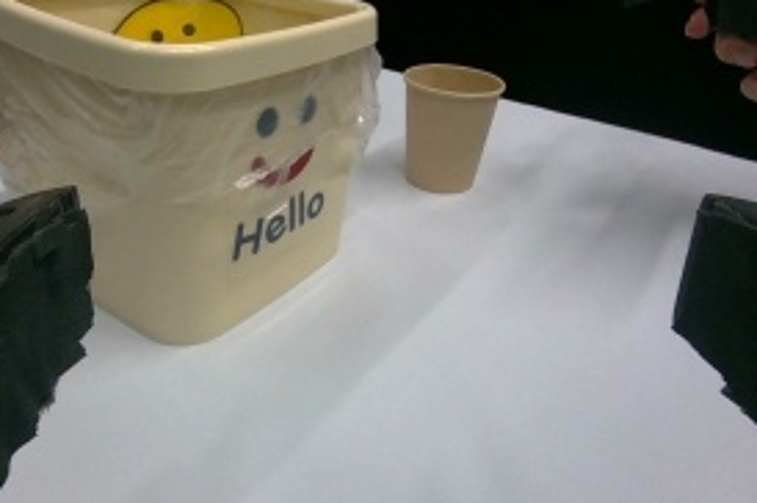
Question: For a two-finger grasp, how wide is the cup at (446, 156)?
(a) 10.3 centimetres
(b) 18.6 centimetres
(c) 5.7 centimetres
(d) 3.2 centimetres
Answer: (c) 5.7 centimetres

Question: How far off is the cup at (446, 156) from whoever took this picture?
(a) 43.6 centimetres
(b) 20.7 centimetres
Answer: (a) 43.6 centimetres

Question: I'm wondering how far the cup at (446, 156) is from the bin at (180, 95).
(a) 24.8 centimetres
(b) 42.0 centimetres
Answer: (a) 24.8 centimetres

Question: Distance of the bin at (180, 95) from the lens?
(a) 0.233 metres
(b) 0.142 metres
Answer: (a) 0.233 metres

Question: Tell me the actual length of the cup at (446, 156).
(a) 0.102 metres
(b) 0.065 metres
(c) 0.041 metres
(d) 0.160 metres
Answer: (a) 0.102 metres

